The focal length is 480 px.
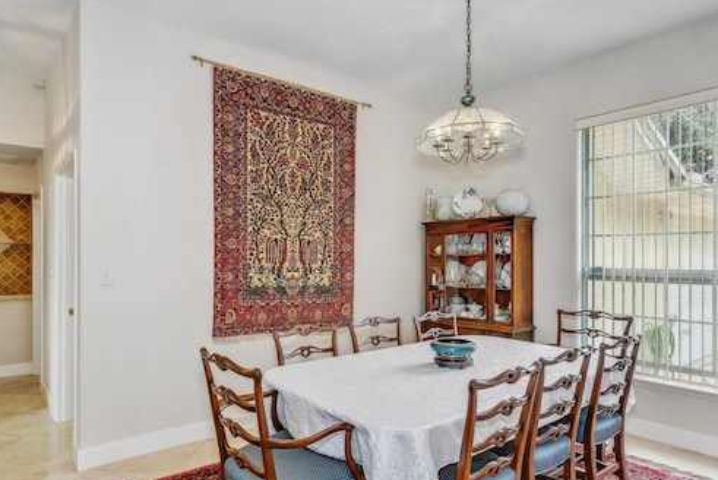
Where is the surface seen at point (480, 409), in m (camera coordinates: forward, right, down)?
(1.81, 0.44, 0.62)

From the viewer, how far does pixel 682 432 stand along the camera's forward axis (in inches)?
131

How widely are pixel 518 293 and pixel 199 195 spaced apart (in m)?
2.58

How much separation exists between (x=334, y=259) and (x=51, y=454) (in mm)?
2372

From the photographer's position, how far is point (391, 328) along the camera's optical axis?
4398 mm

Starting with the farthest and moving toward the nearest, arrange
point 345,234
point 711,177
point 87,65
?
1. point 345,234
2. point 711,177
3. point 87,65

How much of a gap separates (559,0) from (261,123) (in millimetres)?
2062

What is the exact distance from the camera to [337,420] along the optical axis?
5.65ft

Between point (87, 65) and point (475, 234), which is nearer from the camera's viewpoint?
point (87, 65)

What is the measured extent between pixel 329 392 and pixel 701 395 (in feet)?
8.85

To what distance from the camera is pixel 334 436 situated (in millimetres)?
1729

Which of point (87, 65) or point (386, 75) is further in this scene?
point (386, 75)

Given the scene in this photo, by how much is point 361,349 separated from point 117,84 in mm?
2757

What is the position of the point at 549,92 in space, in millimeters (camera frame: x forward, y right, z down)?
(4099, 1533, -1193)

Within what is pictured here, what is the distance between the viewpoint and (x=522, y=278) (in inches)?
159

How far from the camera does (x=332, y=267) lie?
3.97 m

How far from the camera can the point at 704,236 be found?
3.32m

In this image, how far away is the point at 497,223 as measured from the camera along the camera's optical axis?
4.05 m

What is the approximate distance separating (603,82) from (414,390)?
299cm

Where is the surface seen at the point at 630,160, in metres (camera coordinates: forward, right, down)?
(3.68, 1.96, -0.57)

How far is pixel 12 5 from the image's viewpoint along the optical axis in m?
2.80

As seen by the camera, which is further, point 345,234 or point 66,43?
point 345,234

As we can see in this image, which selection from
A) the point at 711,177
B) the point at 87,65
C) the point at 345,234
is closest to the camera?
the point at 87,65
